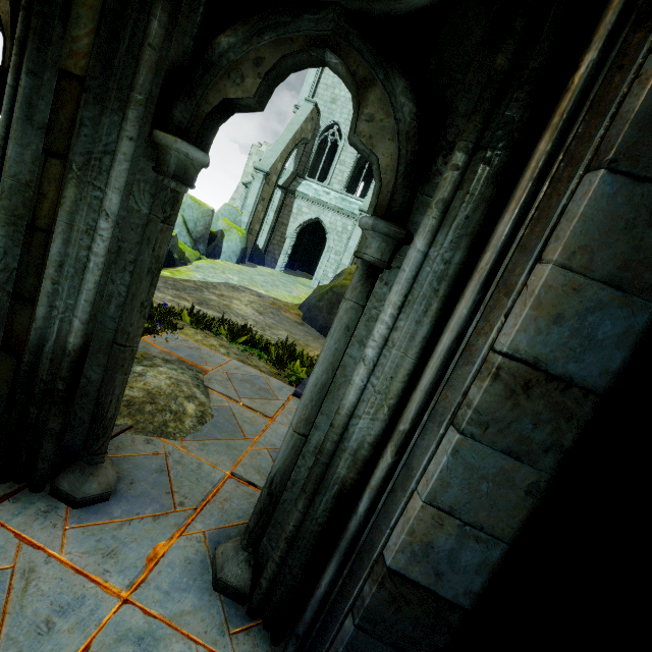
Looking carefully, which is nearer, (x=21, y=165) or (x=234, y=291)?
(x=21, y=165)

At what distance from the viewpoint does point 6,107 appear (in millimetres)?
1671

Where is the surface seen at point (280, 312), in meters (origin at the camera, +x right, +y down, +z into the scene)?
(-1.61, -0.49, 11.59)

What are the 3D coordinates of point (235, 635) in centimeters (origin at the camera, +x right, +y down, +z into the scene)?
(-48, 163, 172)

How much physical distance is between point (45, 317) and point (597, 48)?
2.63 metres

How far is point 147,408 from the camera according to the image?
3041 mm

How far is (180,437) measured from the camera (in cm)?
295

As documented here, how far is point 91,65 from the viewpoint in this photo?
1.61 metres

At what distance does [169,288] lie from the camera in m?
8.79

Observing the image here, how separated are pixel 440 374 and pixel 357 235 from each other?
1906cm

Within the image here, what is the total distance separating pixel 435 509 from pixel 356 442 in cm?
44

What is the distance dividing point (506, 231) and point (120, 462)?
113 inches

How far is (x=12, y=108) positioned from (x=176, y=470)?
2.48m

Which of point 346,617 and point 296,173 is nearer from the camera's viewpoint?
point 346,617

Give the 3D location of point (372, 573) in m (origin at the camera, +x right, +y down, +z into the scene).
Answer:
(0.19, 1.03, 1.37)

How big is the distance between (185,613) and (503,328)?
6.95ft

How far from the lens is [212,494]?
8.26ft

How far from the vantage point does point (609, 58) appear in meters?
1.05

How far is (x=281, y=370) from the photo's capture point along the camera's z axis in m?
5.96

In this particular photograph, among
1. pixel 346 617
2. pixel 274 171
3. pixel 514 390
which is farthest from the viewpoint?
pixel 274 171

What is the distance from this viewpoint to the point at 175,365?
4059 mm

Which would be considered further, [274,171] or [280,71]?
[274,171]

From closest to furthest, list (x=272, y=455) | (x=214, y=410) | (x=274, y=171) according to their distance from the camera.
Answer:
(x=272, y=455) < (x=214, y=410) < (x=274, y=171)
